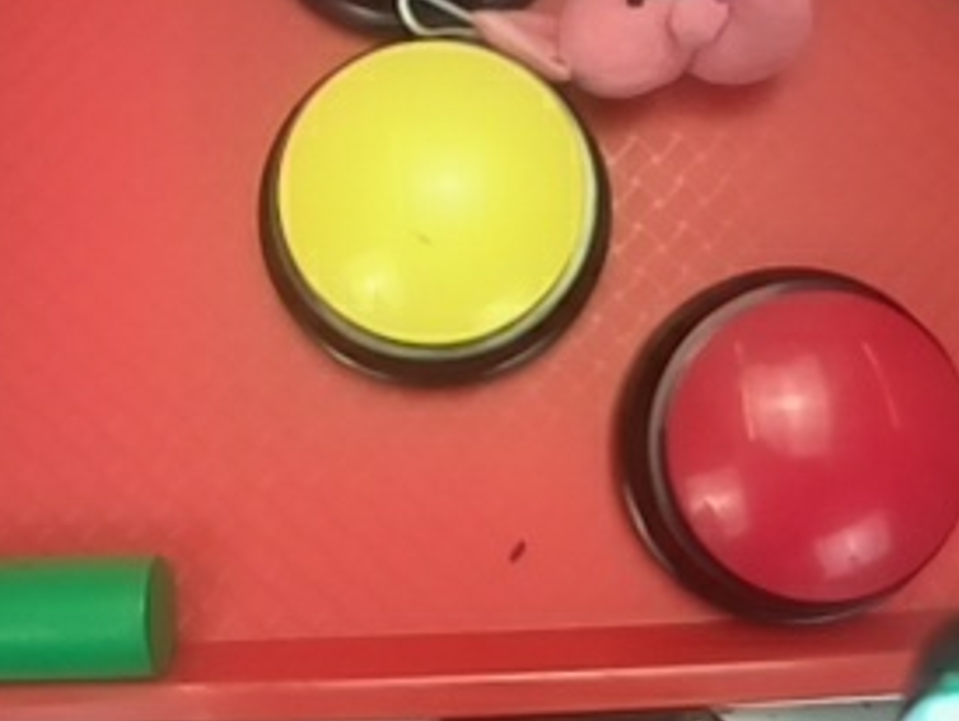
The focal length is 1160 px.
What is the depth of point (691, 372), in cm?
26.4
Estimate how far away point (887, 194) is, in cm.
29.6
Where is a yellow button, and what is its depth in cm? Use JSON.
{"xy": [439, 176], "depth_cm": 25.9}
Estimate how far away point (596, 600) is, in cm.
28.8
